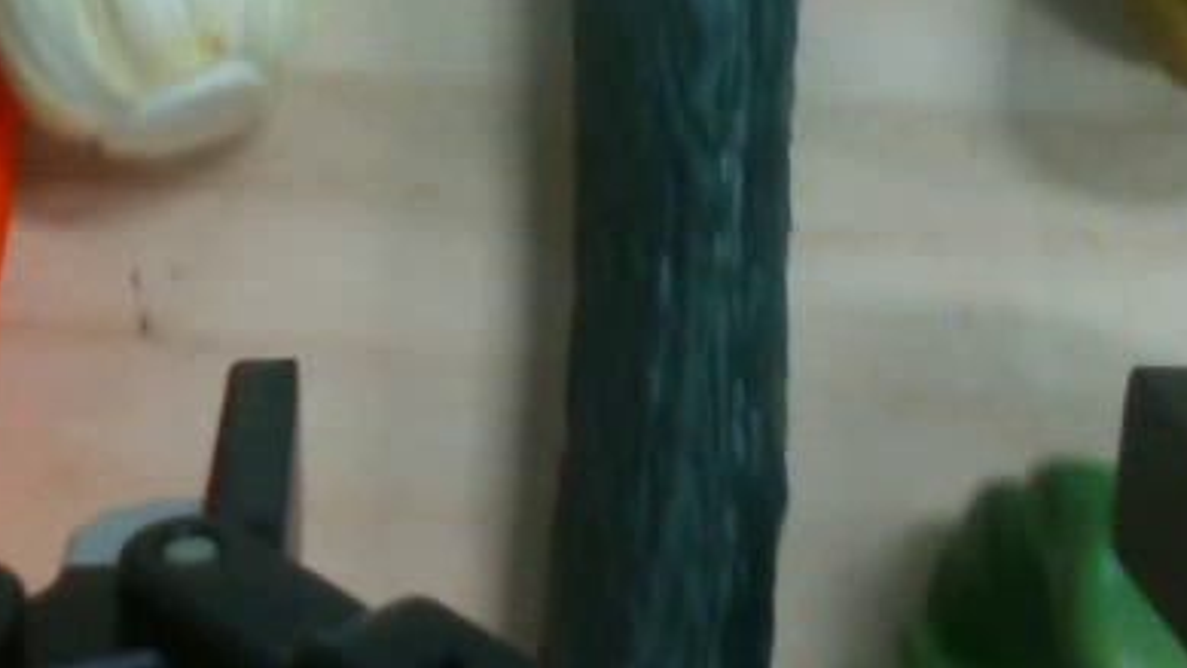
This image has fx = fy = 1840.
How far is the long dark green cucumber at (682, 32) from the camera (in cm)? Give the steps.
Real size ≈ 3.4 cm
Edges: (576, 31), (793, 35)
Size in the image = √((793 − 576)² + (35 − 31)²) = 217 px
Distance from the camera = focal length × real size ÷ size in the image = 1840 × 3.4 ÷ 217 = 28.8 cm
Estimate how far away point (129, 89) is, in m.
0.30
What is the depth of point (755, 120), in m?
0.29
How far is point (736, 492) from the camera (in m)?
0.28
